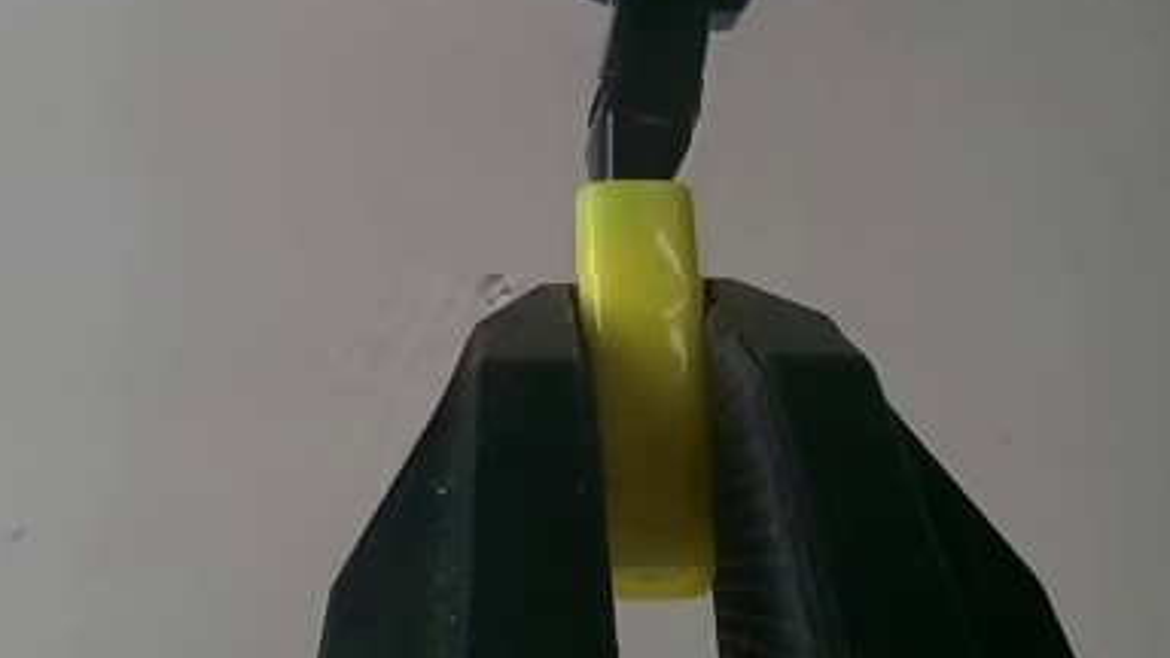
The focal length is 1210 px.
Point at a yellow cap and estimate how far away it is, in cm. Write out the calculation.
Pixel: (641, 303)
Endpoints: (628, 182), (674, 597)
Size in the image = sqrt((674 - 628)^2 + (597 - 182)^2) = 418 px
Physical size ≈ 3.4 cm
Distance = focal length * physical size / size in the image = 1210 * 3.4 / 418 = 9.8 cm
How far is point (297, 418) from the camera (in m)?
0.232
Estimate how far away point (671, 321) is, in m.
0.092
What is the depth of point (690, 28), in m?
0.114
